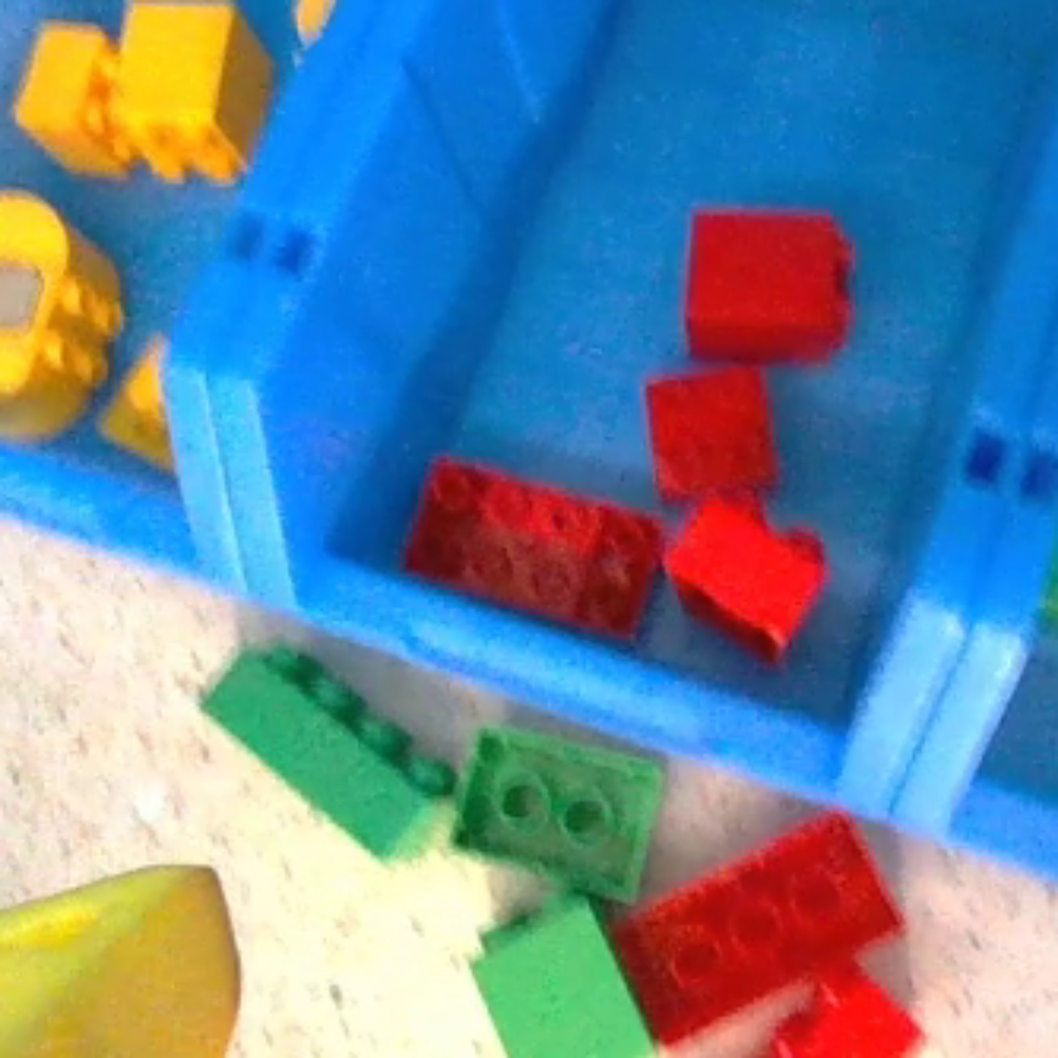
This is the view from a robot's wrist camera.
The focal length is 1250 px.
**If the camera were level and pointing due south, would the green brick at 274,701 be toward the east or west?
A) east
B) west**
A

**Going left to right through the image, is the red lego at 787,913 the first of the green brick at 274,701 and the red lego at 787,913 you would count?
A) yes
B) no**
B

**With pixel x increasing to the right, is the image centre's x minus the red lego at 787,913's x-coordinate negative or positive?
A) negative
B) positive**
A

